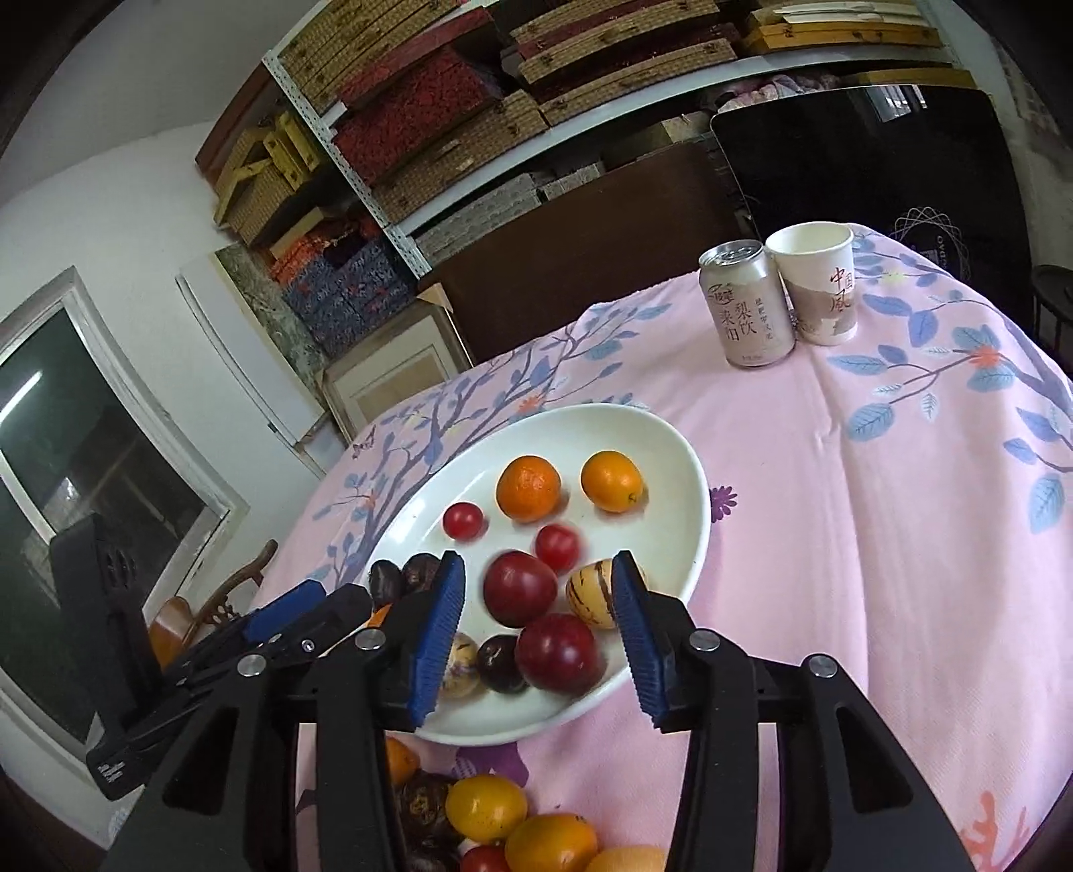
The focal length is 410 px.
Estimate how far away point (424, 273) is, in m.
1.150
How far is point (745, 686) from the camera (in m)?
0.060
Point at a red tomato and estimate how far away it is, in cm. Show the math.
Position in the image: (463, 519)
Opposite edges: (442, 522), (483, 522)
Size in pixels = 483 - 442 = 41 px
Physical size ~ 3.1 cm
Distance from the camera = focal length * physical size / size in pixels = 410 * 3.1 / 41 = 31.0 cm
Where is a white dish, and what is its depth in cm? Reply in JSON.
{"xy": [664, 534], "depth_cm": 22.0}
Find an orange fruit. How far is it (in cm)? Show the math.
Position in the image: (527, 492)
Opposite edges: (528, 455), (528, 522)
Size in pixels = 522 - 455 = 67 px
Physical size ~ 4.5 cm
Distance from the camera = focal length * physical size / size in pixels = 410 * 4.5 / 67 = 27.5 cm
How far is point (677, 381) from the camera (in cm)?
33.4
